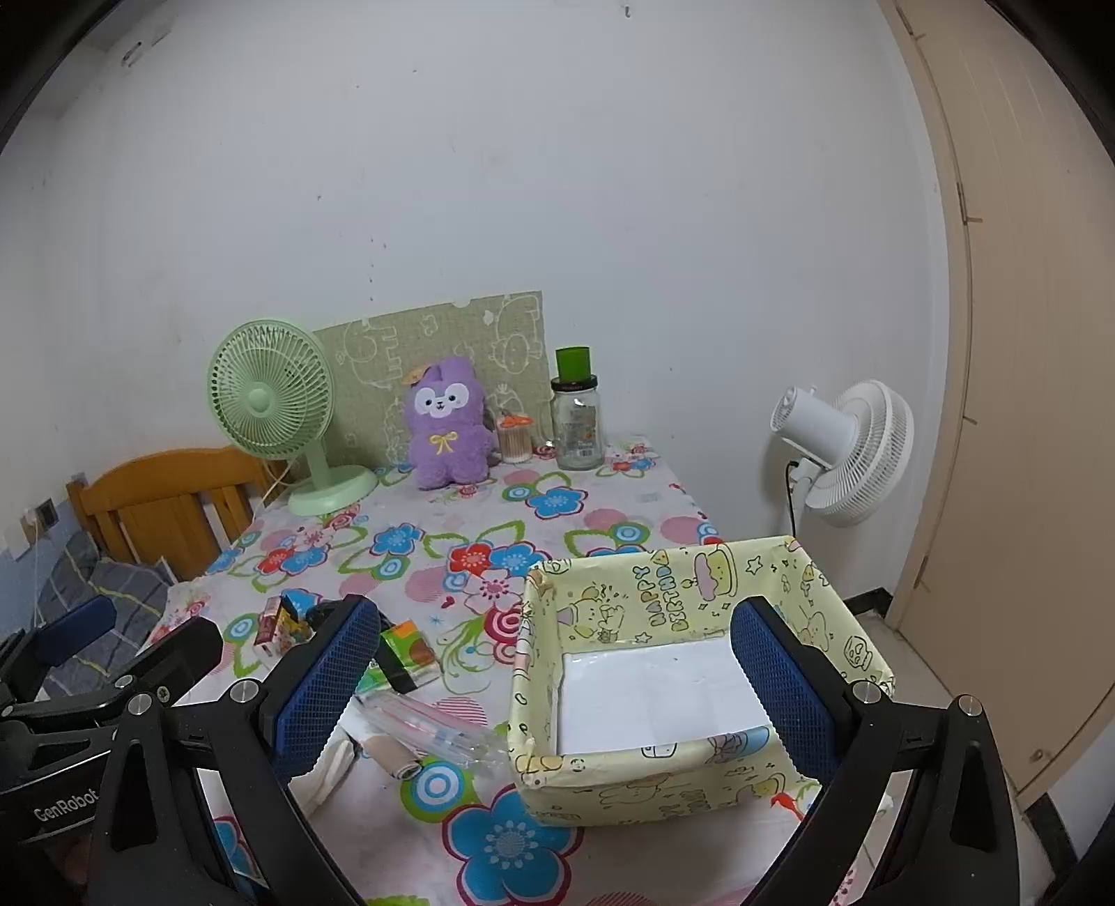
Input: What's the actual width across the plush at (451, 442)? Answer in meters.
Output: 0.122 meters.
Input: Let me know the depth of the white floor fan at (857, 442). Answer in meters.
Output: 0.615 meters.
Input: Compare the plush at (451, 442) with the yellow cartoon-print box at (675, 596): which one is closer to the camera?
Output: The yellow cartoon-print box.
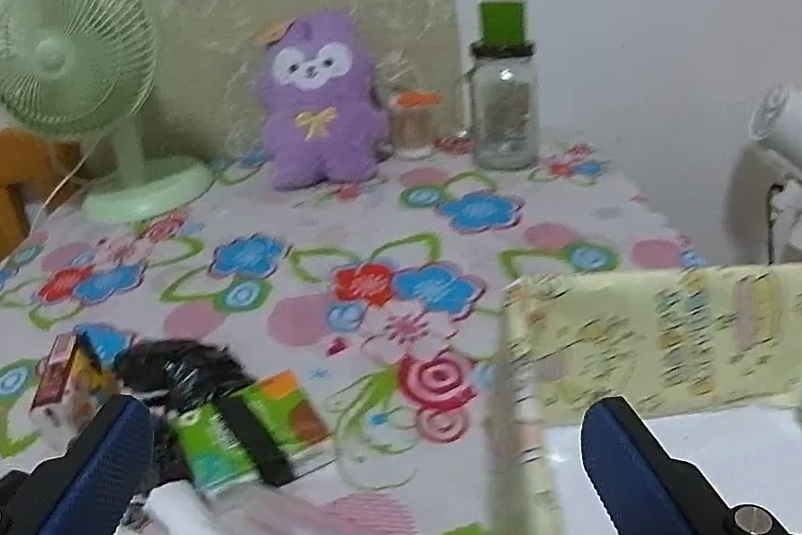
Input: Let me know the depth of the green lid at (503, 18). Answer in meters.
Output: 0.534 meters.
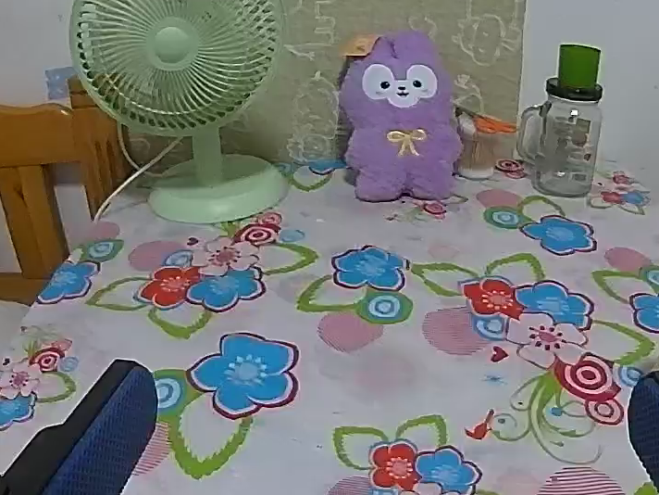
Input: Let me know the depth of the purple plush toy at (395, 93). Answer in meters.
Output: 0.671 meters.
